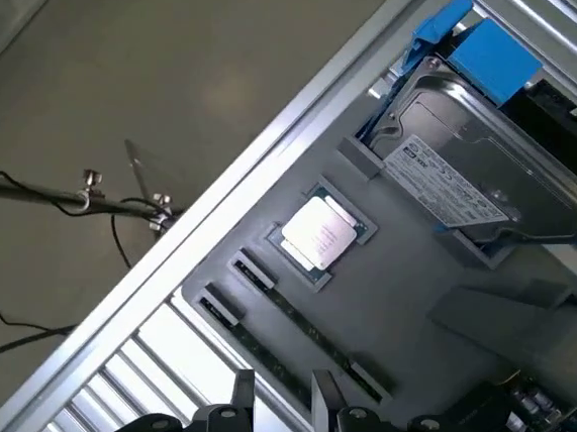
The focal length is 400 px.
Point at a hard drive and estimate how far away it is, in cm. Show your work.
Pixel: (454, 152)
Endpoints: (393, 99), (552, 238)
Size in the image = √((552 - 393)² + (238 - 99)²) = 211 px
Real size ≈ 9.4 cm
Distance from the camera = focal length · real size / size in the image = 400 · 9.4 / 211 = 17.8 cm
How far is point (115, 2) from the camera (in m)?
1.220
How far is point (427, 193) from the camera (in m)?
0.241
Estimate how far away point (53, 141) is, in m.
1.227
